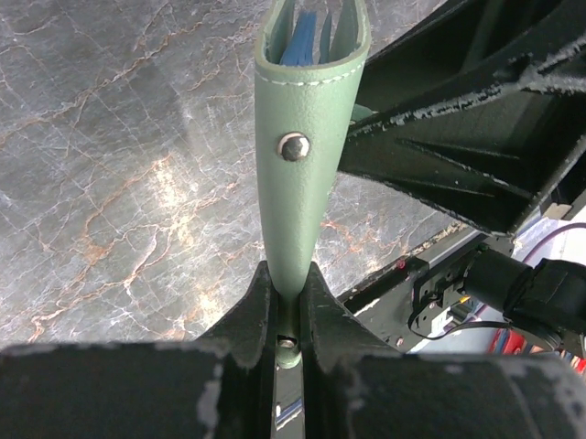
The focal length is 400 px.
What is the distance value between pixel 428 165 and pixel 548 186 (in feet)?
0.13

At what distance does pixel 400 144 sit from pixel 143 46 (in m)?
0.14

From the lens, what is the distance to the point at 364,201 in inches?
13.15

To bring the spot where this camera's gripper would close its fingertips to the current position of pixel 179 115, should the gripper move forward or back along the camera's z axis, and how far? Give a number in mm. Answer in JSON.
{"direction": "forward", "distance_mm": 69}

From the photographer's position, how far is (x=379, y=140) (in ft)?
0.48

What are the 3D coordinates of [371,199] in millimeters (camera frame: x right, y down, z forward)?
(67, -17, 338)

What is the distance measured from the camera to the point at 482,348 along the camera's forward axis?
0.62 meters

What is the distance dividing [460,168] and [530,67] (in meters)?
0.05

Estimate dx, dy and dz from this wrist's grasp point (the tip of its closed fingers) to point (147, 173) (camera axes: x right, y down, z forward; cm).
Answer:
(-7.9, -4.4, 6.9)

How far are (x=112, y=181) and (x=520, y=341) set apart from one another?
687 mm

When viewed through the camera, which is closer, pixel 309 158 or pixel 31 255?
pixel 309 158

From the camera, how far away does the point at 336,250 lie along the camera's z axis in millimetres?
334

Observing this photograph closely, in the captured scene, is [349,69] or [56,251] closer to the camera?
[349,69]

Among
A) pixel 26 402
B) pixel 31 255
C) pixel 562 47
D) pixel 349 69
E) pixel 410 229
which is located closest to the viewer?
pixel 26 402

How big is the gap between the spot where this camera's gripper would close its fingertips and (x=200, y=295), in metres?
0.14

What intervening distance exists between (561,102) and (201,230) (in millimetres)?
198

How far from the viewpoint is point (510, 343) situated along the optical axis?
631 mm

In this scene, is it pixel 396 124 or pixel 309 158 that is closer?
pixel 309 158

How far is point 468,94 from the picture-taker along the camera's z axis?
11.9 cm

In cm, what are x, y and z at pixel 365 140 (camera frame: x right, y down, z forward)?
(2.7, -2.9, 14.7)

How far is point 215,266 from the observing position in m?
0.27

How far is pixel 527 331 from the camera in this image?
393 millimetres

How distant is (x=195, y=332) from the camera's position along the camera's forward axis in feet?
0.91

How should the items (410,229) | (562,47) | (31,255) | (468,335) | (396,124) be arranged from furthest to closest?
1. (468,335)
2. (410,229)
3. (31,255)
4. (396,124)
5. (562,47)

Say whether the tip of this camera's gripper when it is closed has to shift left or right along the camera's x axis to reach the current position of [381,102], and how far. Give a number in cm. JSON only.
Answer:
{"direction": "right", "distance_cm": 3.7}

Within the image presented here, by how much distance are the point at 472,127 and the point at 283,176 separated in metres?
0.08

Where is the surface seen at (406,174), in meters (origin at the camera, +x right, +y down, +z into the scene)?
(0.045, -0.018, 0.156)
